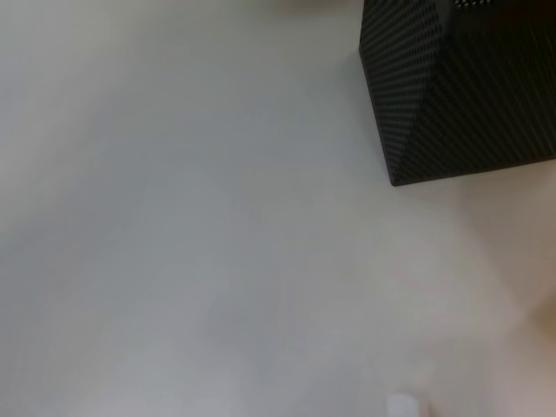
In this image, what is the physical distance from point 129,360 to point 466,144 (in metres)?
0.15

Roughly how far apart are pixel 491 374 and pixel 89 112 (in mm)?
204

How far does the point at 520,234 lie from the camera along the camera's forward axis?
211 millimetres

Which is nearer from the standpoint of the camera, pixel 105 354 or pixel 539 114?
pixel 539 114

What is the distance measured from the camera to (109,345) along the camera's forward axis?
21.0 cm

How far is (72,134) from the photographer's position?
9.57 inches

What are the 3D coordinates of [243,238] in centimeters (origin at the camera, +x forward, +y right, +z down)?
(22.0, -1.7, 1.2)

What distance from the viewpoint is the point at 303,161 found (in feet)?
0.75

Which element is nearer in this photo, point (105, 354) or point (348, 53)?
point (105, 354)

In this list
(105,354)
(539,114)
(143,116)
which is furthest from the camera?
(143,116)

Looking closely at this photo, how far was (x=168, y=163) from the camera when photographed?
0.768 feet

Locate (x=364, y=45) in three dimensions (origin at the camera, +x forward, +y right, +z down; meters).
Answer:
(0.232, 0.035, -0.072)

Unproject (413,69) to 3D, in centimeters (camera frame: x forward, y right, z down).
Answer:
(16.0, 3.9, -4.3)

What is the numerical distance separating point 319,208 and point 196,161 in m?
0.06

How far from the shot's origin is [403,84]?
176 millimetres

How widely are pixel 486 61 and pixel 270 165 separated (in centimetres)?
10.7

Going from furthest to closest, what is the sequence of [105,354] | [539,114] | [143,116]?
[143,116]
[105,354]
[539,114]

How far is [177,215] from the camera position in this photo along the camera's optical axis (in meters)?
0.23

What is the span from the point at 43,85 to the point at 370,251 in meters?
0.17

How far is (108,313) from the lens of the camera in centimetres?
21.4

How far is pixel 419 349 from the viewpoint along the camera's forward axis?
200mm

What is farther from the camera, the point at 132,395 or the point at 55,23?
the point at 55,23

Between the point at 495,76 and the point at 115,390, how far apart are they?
17.4 cm
